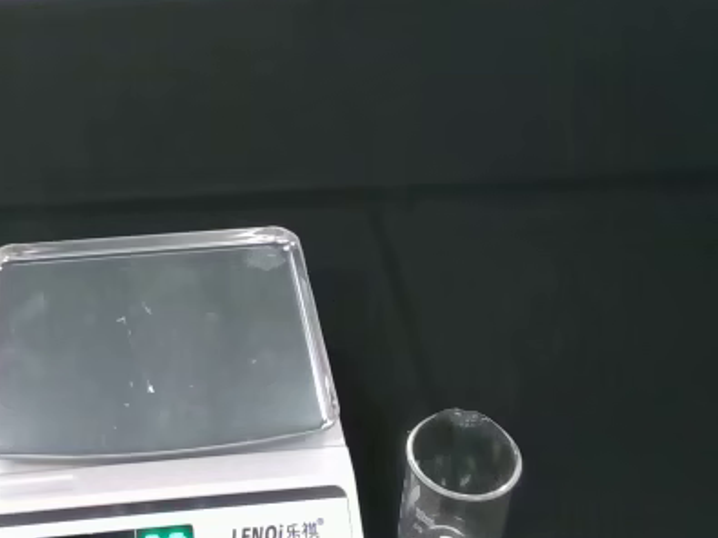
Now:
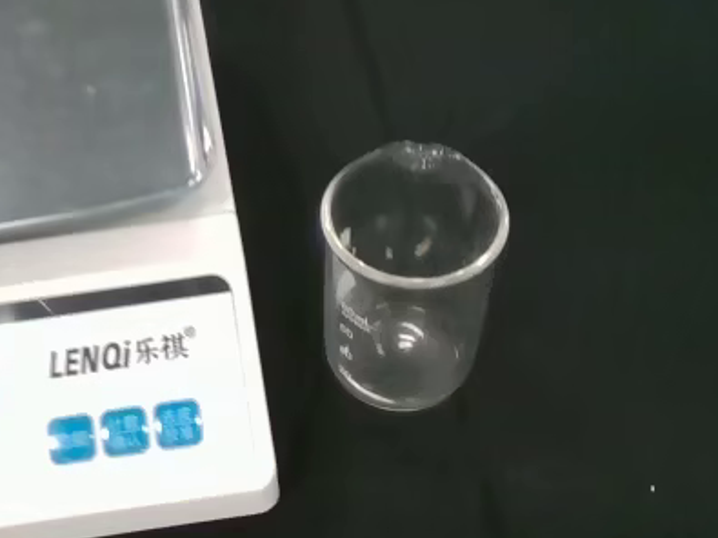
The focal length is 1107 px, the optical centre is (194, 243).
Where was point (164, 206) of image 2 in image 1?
[303, 439]
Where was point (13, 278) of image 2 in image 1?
[208, 480]
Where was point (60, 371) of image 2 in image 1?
out of view
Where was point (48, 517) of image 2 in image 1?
out of view
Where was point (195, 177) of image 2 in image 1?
[326, 423]
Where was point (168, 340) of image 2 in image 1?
[306, 526]
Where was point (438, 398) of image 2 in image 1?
out of view
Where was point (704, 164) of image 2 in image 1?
[647, 432]
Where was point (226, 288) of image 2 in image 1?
[343, 494]
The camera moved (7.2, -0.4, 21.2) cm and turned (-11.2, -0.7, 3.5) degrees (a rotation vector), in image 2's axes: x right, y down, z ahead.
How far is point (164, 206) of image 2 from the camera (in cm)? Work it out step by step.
Match in image 1: (303, 439)
Lens distortion: small
With the camera's turn undone = (303, 439) rotated by (11.2, 0.7, -3.5) degrees = (320, 214)
Disparity in x = 320 − 164 = 156 px
Pixels from centre = 320 − 194 = 126 px
Depth = (focal length × move right − pixels from centre × move ahead) ÷ disparity = (1107 × 7.2 − 126 × 21.2) ÷ 156 = (7970.4 − 2671.2) ÷ 156 = 5299.2 ÷ 156 = 34.0 cm
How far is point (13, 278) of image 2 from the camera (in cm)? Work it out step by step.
Match in image 1: (208, 480)
Lens distortion: small
With the camera's turn undone = (208, 480) rotated by (11.2, 0.7, -3.5) degrees = (229, 259)
Disparity in x = 229 − 13 = 216 px
Pixels from centre = 229 − 194 = 35 px
Depth = (focal length × move right − pixels from centre × move ahead) ÷ disparity = (1107 × 7.2 − 35 × 21.2) ÷ 216 = (7970.4 − 742) ÷ 216 = 7228.4 ÷ 216 = 33.5 cm
